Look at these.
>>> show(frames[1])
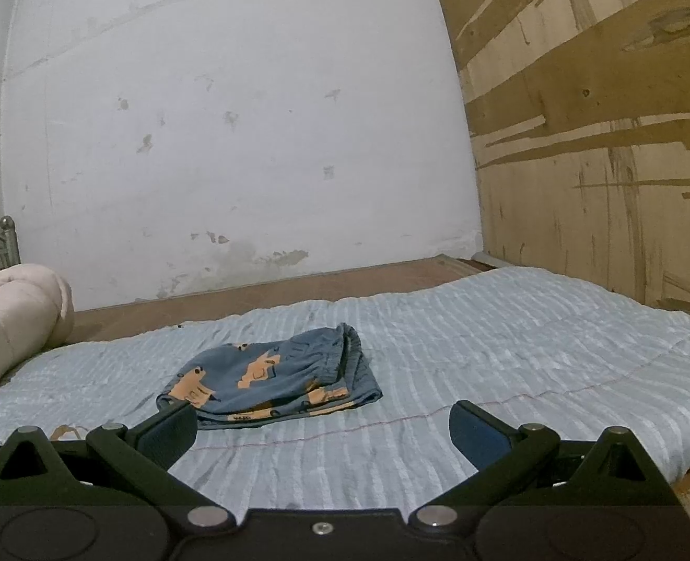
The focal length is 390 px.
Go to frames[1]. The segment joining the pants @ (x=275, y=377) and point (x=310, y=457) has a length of 14.5 centimeters.
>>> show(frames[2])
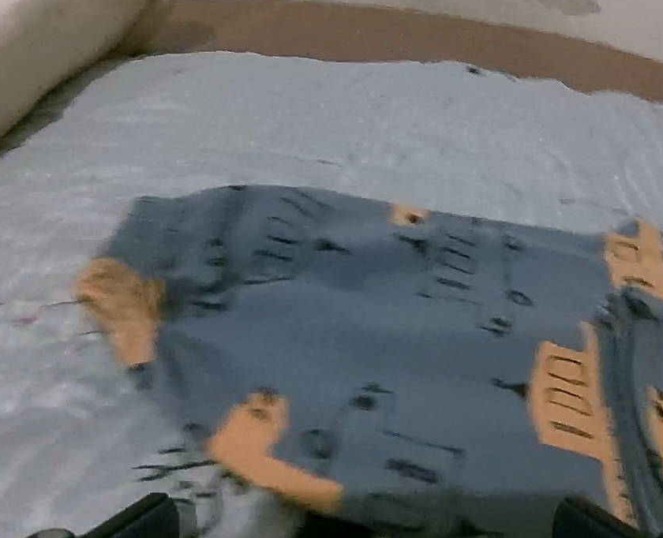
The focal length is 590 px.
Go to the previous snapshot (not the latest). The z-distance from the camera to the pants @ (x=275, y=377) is 41.5 centimeters.
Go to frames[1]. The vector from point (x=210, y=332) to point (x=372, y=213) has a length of 101.9 centimeters.
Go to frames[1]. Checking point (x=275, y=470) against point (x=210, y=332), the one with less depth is point (x=275, y=470).
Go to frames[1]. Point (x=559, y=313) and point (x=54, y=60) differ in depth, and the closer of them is point (x=559, y=313).
